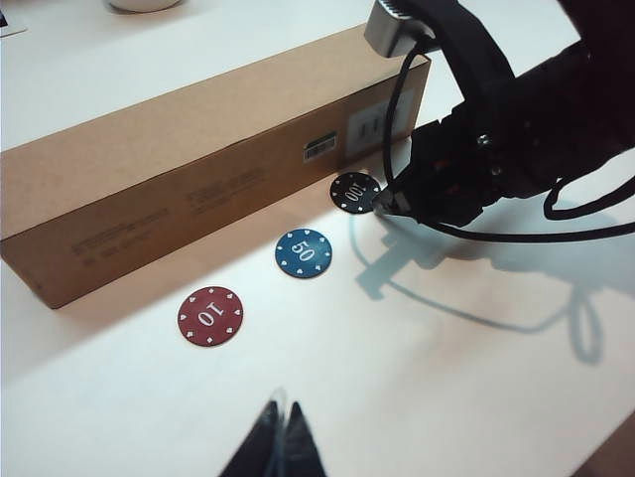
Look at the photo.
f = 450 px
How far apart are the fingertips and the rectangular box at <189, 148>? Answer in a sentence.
The straight-line distance between the gripper tips and the rectangular box at <189, 148> is 202 mm.
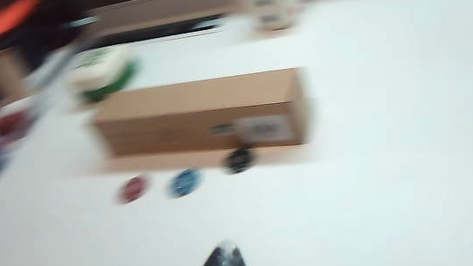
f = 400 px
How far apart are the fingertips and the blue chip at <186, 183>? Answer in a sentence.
The straight-line distance between the gripper tips and the blue chip at <186, 183> is 403 mm.
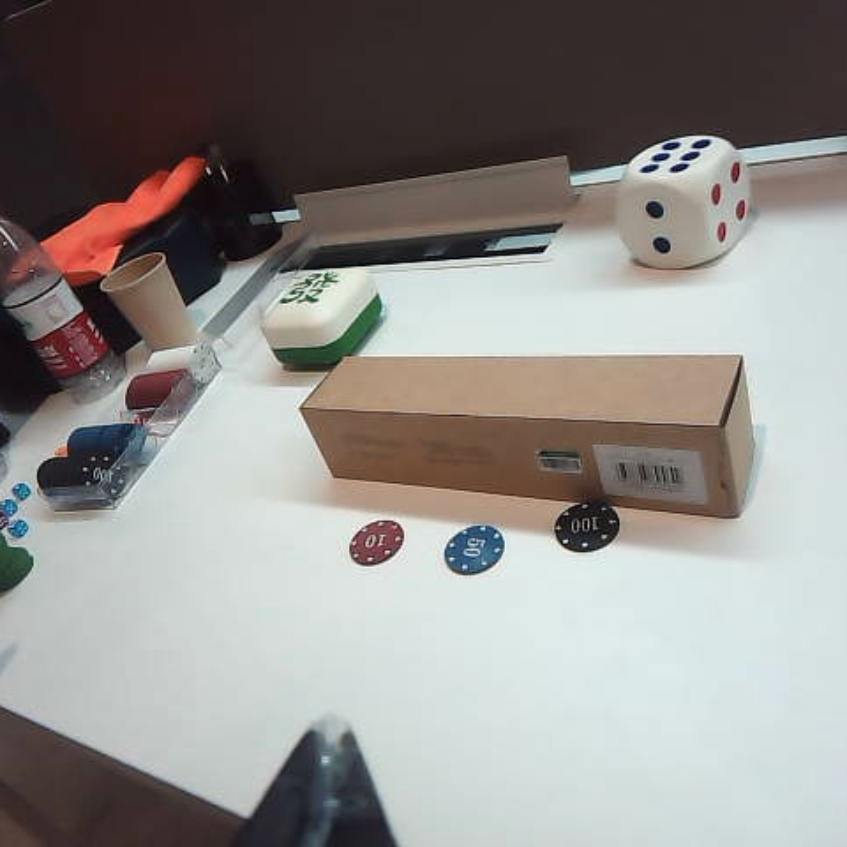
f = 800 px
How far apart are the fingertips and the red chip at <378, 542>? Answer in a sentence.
The straight-line distance between the gripper tips and the red chip at <378, 542> is 443 mm.
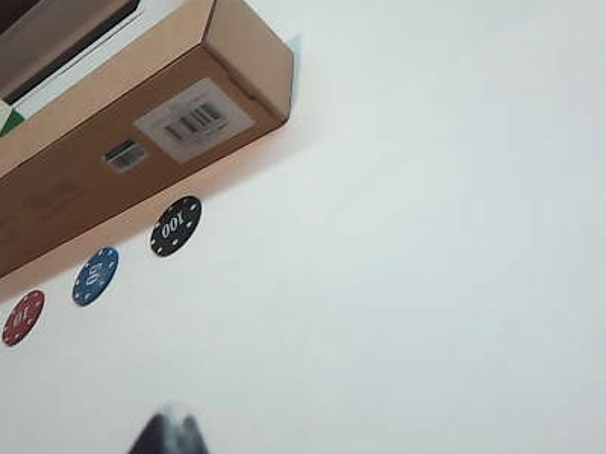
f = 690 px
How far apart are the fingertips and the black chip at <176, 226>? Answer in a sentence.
The straight-line distance between the gripper tips and the black chip at <176, 226> is 290 mm.
